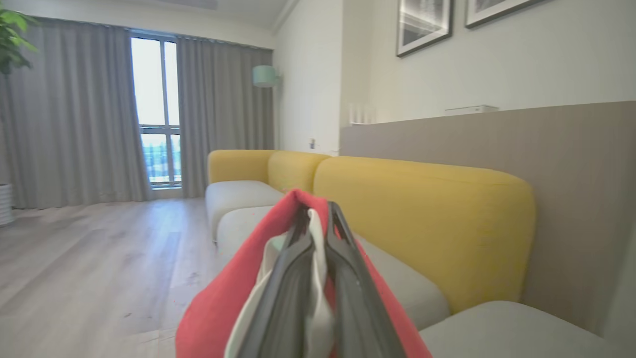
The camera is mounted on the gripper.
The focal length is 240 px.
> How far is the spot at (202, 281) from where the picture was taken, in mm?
1305
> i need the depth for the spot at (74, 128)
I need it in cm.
261.9
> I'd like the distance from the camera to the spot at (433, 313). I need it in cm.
65.3
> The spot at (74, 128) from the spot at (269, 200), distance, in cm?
271.6
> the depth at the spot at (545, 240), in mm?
759
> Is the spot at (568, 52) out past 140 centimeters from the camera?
No
